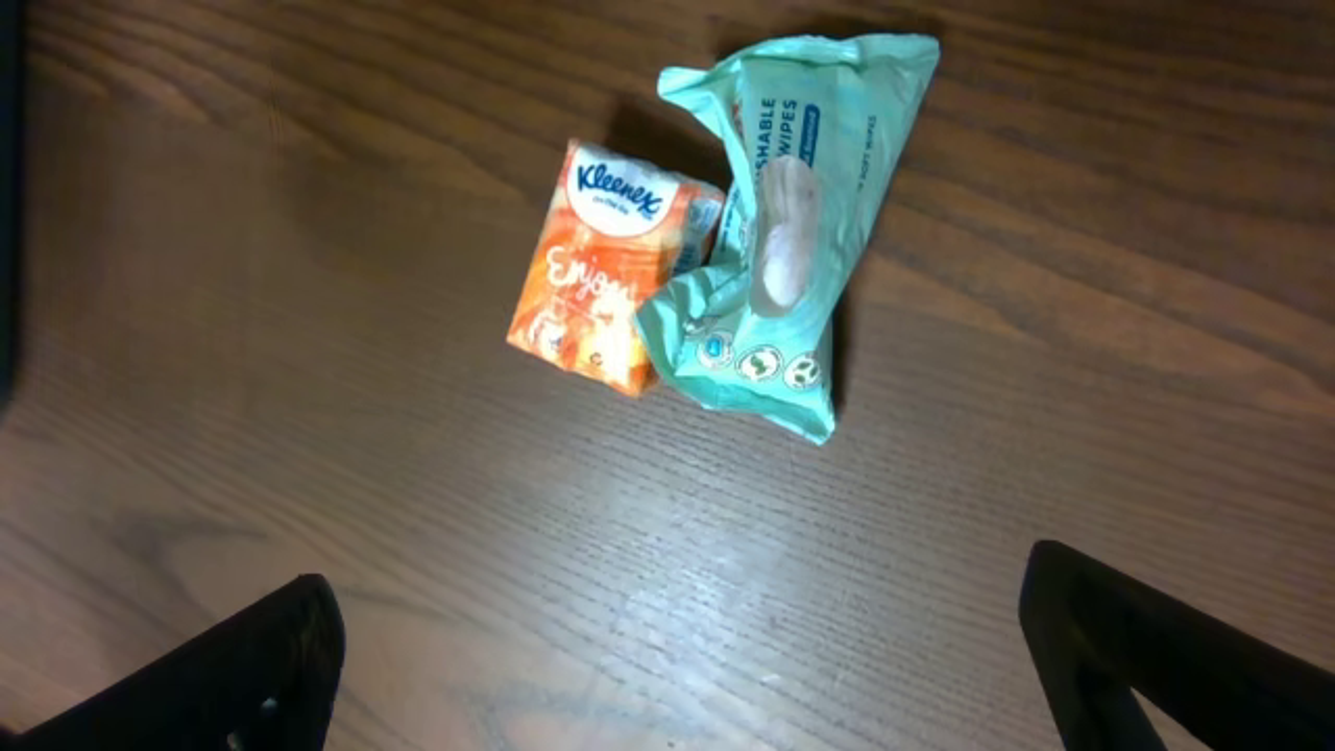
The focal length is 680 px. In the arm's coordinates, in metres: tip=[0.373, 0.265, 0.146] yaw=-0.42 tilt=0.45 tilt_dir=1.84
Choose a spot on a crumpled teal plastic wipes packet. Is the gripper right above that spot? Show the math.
Crumpled teal plastic wipes packet: at (783, 230)
Going straight down, the gripper lands at: (789, 434)
Gap right in the picture ~ 0.002 m
Gap up in the picture ~ 0.067 m
Picture right, in the arm's axes = (cos(yaw), sin(yaw)) = (cos(-0.42), sin(-0.42)) = (0.913, -0.408)
Picture up, in the arm's axes = (-sin(yaw), cos(yaw)) = (0.408, 0.913)
Move = gap right * picture right + gap up * picture up = 0.002 * (0.913, -0.408) + 0.067 * (0.408, 0.913) = (0.029, 0.060) m
Goal = tip + move = (0.373, 0.265) + (0.029, 0.060) = (0.402, 0.325) m
Distance to move = sqrt(0.029**2 + 0.060**2) = 0.067 m
Lined up (within 0.02 m)? 0.067 >= 0.02, so no
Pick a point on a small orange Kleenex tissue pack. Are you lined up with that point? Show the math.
Small orange Kleenex tissue pack: at (605, 265)
Going straight down, the gripper lands at: (789, 434)
Gap right in the picture ~ -0.054 m
Gap up in the picture ~ 0.058 m
Picture right, in the arm's axes = (cos(yaw), sin(yaw)) = (cos(-0.42), sin(-0.42)) = (0.913, -0.408)
Picture up, in the arm's axes = (-sin(yaw), cos(yaw)) = (0.408, 0.913)
Move = gap right * picture right + gap up * picture up = -0.054 * (0.913, -0.408) + 0.058 * (0.408, 0.913) = (-0.026, 0.075) m
Goal = tip + move = (0.373, 0.265) + (-0.026, 0.075) = (0.347, 0.340) m
Distance to move = sqrt((-0.026)**2 + 0.075**2) = 0.079 m
Lined up (within 0.02 m)? 0.079 >= 0.02, so no
